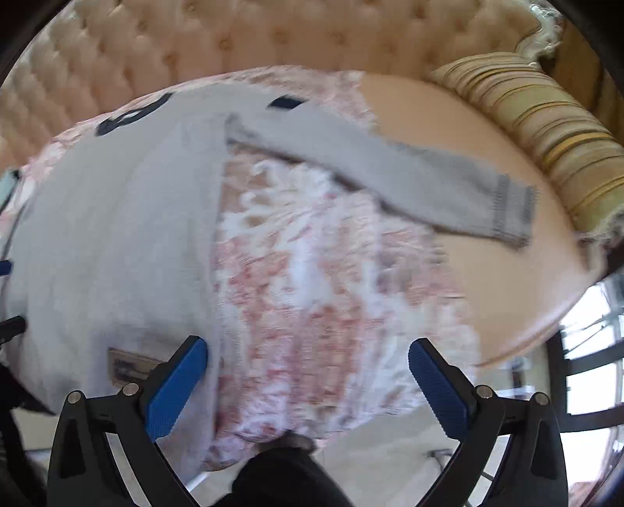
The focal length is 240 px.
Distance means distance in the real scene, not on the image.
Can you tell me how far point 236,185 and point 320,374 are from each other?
126 mm

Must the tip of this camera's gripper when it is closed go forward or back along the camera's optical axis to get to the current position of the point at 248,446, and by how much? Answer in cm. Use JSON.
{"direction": "back", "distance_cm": 3.3}

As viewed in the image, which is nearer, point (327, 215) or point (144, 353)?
point (144, 353)

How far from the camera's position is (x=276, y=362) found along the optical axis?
0.110m

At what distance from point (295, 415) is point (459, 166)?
0.870 ft

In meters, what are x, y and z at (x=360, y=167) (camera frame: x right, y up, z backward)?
(0.041, 0.080, -0.175)

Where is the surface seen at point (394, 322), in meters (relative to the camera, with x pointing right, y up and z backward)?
(0.048, -0.031, -0.128)

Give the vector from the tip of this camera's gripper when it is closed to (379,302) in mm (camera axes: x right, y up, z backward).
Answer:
(39, 18, -2)

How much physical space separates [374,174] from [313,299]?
0.115 metres

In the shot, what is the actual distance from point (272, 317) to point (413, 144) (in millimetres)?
249

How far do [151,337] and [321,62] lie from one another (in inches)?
24.99

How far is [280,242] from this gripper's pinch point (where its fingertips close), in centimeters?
5.4

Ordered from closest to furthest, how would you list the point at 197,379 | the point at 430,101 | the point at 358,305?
the point at 197,379, the point at 358,305, the point at 430,101

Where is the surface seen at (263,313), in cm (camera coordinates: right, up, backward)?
(-2.3, -2.2, -11.7)

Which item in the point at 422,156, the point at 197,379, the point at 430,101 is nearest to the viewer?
the point at 197,379

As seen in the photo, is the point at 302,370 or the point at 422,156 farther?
the point at 422,156

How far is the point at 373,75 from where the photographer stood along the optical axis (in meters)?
0.360

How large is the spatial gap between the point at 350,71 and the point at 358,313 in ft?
1.662

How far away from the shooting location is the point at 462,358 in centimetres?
12.8

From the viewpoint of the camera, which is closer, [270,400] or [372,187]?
[270,400]

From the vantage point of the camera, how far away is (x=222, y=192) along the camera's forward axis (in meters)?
0.144

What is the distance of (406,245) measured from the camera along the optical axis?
155 millimetres

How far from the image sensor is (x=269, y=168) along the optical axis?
159mm

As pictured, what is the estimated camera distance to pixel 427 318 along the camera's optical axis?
0.444 feet

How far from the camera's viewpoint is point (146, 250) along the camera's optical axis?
0.120 metres

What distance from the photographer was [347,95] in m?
0.278

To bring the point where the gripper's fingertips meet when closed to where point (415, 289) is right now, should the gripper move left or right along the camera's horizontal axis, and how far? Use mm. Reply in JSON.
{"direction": "right", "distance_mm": 67}
